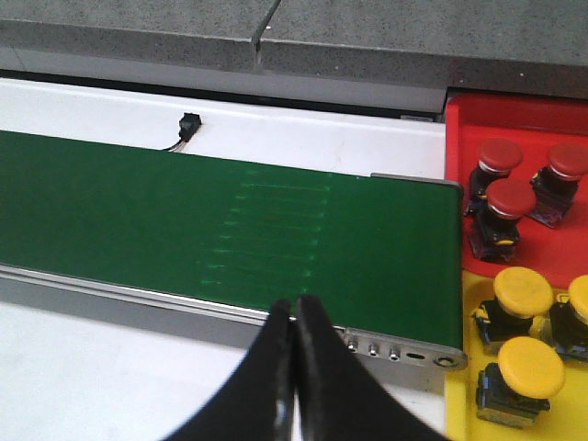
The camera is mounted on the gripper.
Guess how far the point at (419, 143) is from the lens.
20.8 in
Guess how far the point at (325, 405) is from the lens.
2.7 in
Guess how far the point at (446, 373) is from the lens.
12.9 in
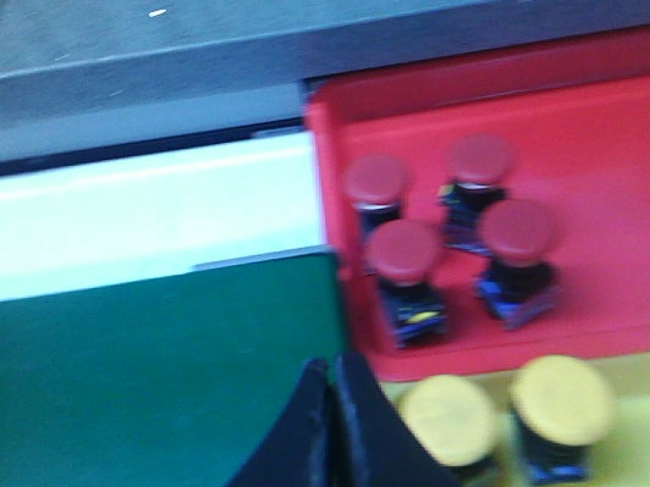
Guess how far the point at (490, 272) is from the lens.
13.0 in
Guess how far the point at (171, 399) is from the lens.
11.0 in
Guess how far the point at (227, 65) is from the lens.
16.5 in
